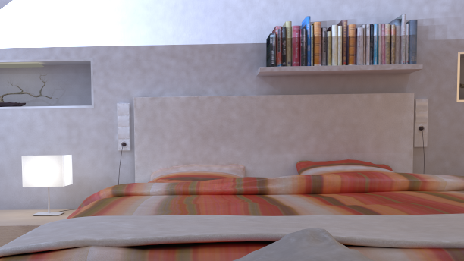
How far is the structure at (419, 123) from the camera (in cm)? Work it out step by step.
Edge pixels: (421, 98), (420, 147)
Real span ≈ 29.1 cm
Apparent span = √((421 - 420)² + (147 - 98)²) = 49 px
Focal length ≈ 670 px
Depth = focal length × real span / apparent span = 670 × 29.1 / 49 = 397.9 cm
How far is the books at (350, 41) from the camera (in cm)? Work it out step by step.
Edge pixels: (350, 20), (346, 65)
Real span ≈ 26.2 cm
Apparent span = √((350 - 346)² + (65 - 20)²) = 45 px
Depth = focal length × real span / apparent span = 670 × 26.2 / 45 = 390.1 cm
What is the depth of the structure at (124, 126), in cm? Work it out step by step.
Edge pixels: (123, 102), (124, 150)
Real span ≈ 29.2 cm
Apparent span = √((124 - 123)² + (150 - 102)²) = 48 px
Depth = focal length × real span / apparent span = 670 × 29.2 / 48 = 407.6 cm
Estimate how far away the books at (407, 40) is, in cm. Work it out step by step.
Edge pixels: (402, 15), (402, 64)
Real span ≈ 28.3 cm
Apparent span = 64 - 15 = 49 px
Depth = focal length × real span / apparent span = 670 × 28.3 / 49 = 387.0 cm
